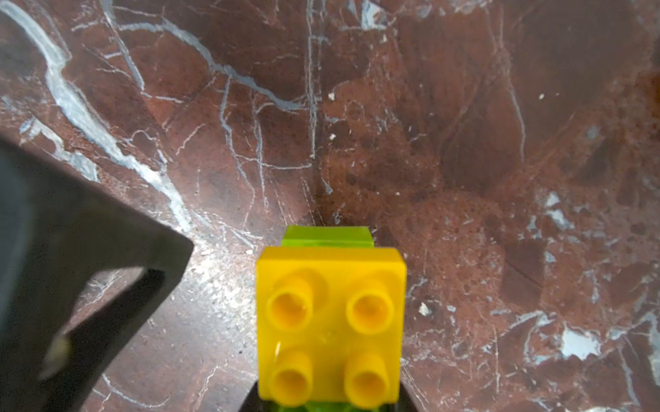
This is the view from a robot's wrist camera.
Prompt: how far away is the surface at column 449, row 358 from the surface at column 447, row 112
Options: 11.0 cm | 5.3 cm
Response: 11.0 cm

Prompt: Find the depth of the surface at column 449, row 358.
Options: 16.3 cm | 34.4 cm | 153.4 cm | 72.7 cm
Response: 16.3 cm

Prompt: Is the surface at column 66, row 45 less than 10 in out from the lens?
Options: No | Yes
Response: Yes

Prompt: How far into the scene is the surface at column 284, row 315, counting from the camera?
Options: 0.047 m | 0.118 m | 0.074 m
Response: 0.074 m

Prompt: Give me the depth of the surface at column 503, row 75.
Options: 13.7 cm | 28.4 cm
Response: 13.7 cm

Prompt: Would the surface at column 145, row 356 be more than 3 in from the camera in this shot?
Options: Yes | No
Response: Yes

